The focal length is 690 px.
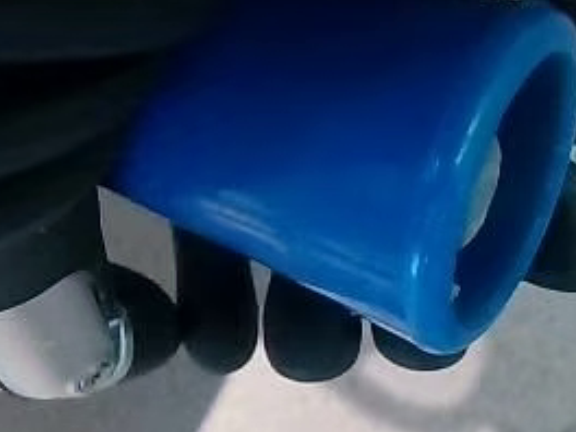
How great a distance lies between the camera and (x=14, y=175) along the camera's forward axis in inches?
2.53

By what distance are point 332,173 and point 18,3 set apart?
2.9 cm

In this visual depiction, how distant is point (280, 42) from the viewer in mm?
72

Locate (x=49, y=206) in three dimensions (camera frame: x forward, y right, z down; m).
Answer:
(0.070, -0.023, -0.001)

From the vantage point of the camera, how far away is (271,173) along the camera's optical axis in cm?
7.0

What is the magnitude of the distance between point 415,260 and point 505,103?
0.056 feet

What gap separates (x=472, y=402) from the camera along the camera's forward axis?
0.37 metres

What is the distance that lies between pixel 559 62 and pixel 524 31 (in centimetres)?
1.2

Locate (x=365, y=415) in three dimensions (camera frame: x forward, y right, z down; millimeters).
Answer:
(386, 45, 116)

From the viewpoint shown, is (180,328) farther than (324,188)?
Yes

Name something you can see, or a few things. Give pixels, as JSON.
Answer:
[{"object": "blue grip", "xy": [352, 158]}]

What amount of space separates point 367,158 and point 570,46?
2.7 cm

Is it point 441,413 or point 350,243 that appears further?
point 441,413

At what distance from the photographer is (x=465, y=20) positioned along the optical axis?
68 mm

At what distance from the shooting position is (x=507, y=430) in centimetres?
35.3

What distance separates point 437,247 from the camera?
64 millimetres

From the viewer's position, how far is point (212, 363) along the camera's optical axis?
12.6 centimetres
